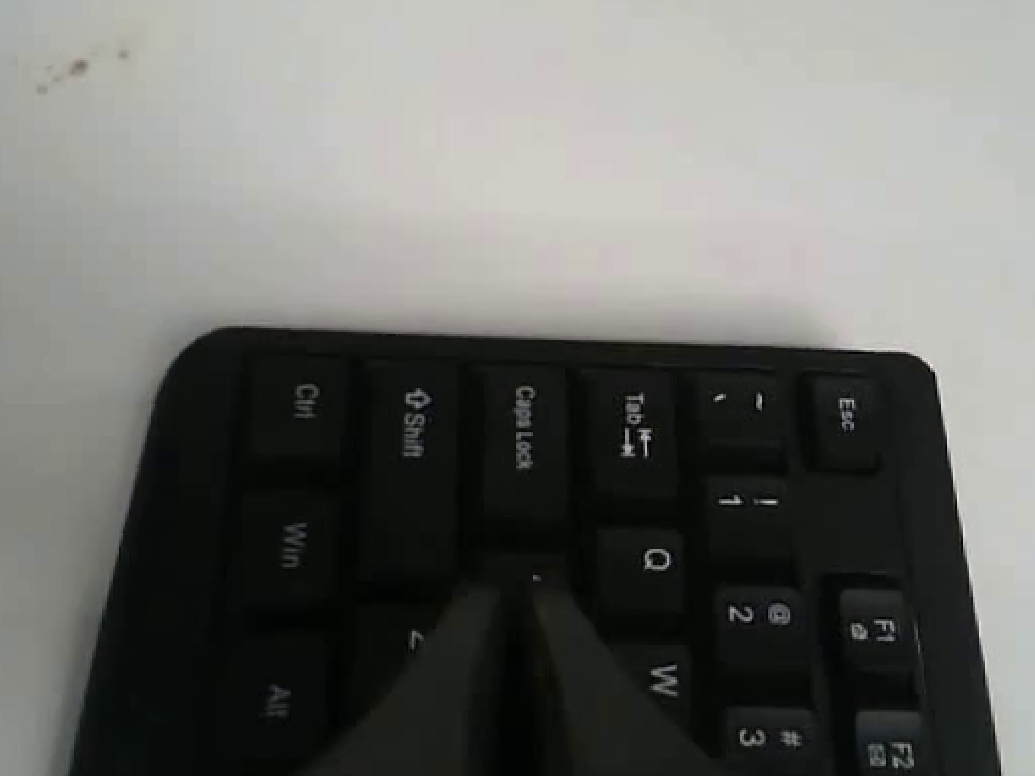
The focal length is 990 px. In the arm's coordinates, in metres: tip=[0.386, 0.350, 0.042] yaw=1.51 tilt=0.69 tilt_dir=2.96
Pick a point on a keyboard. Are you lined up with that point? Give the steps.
Keyboard: pixel (320, 429)
Going straight down, the gripper lands at: (471, 721)
Error right in the image ≈ -0.027 m
Error up in the image ≈ 0.046 m
Image right, in the arm's axes = (cos(yaw), sin(yaw)) = (cos(1.51), sin(1.51)) = (0.061, 0.998)
Image up, in the arm's axes = (-sin(yaw), cos(yaw)) = (-0.998, 0.061)
Move = error right × image right + error up × image up = -0.027 × (0.061, 0.998) + 0.046 × (-0.998, 0.061) = (-0.048, -0.024) m
Goal = tip + move = (0.386, 0.350) + (-0.048, -0.024) = (0.338, 0.326) m
Length of the move = √((-0.048)² + (-0.024)²) = 0.054 m
Lined up (within 0.02 m)? 0.054 ≥ 0.02, so no
